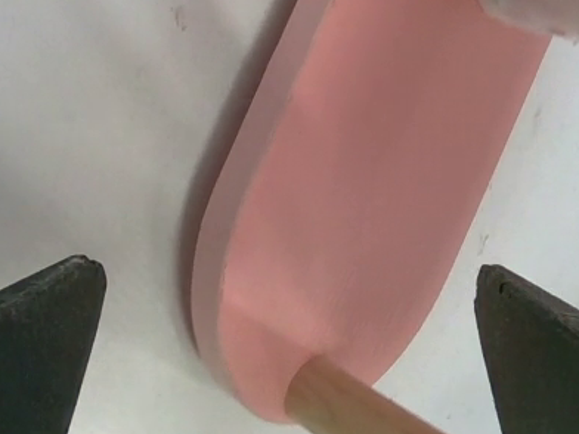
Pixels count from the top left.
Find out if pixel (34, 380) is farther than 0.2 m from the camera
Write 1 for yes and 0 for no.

0

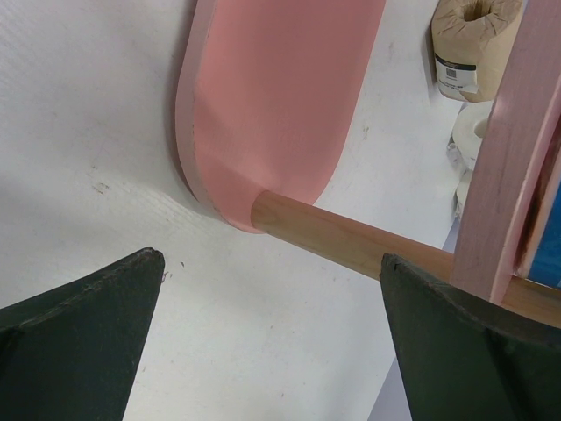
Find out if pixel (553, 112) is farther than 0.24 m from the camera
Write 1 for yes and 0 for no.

0

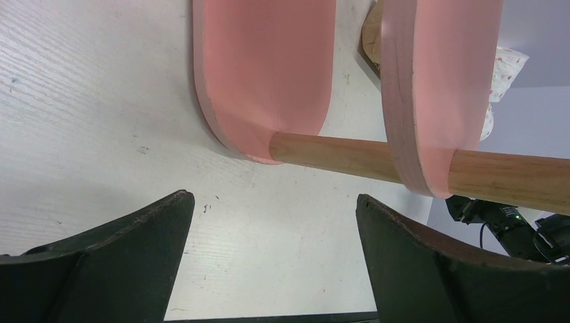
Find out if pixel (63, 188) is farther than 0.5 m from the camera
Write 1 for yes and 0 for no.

0

